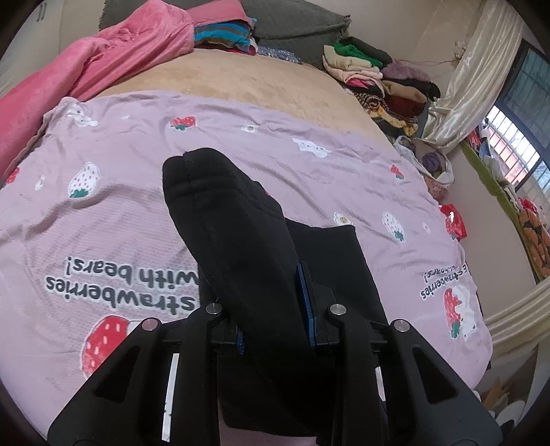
[request] How much farther from the viewer is the spot at pixel 353,51 than the bed @ 275,93?
[reply] 399 millimetres
[request] How much farther from the viewer is the spot at pixel 337,78 than the spot at pixel 210,245?
[reply] 1211 millimetres
[request] How much farther from the viewer is the spot at pixel 442,189 than the spot at pixel 215,251?
[reply] 1091 millimetres
[request] Compute the norm of the vector from the bed @ 275,93 to the lilac strawberry-print blanket @ 103,213.
[reply] 716 millimetres
